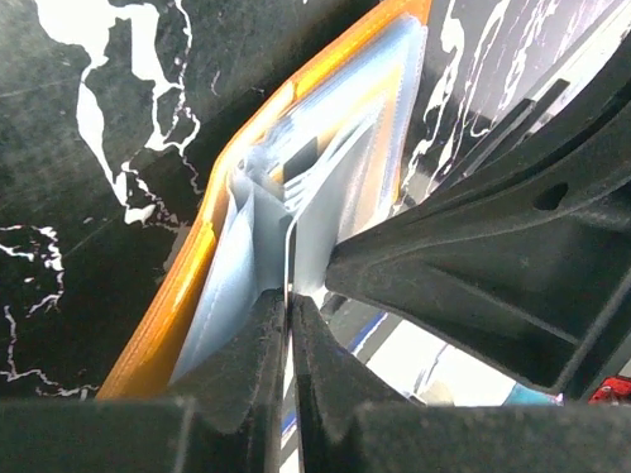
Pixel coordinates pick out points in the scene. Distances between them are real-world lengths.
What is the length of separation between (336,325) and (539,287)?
15.6cm

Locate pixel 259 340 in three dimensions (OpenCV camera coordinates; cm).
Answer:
(-1.1, 2.0, 10.3)

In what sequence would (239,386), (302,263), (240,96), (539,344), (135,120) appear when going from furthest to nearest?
(539,344), (302,263), (240,96), (135,120), (239,386)

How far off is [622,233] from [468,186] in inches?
1.72

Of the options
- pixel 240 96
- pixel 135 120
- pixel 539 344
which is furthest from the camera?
pixel 539 344

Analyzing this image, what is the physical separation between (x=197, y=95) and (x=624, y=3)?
1.763 feet

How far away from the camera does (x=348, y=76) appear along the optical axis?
13.6cm

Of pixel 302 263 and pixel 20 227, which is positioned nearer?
pixel 20 227

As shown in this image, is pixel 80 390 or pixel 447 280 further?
pixel 447 280

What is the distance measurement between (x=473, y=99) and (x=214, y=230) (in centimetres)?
20.3

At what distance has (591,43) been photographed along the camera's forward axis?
1.589 feet

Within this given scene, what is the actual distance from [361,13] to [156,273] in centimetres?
8.8

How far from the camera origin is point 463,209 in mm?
158

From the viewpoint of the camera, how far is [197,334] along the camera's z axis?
0.110m

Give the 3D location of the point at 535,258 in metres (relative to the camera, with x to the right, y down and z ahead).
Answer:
(0.061, 0.006, 0.155)

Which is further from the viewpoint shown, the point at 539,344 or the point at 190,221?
the point at 539,344

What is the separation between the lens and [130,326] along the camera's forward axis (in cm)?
13.5

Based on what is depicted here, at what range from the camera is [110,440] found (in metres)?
0.031

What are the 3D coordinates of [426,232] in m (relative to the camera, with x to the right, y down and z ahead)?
(0.032, -0.001, 0.162)

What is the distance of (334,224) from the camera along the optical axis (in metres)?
0.156

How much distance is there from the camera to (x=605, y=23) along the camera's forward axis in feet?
1.580

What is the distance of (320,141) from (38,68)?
0.066 m

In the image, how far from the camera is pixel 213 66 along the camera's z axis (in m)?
0.111
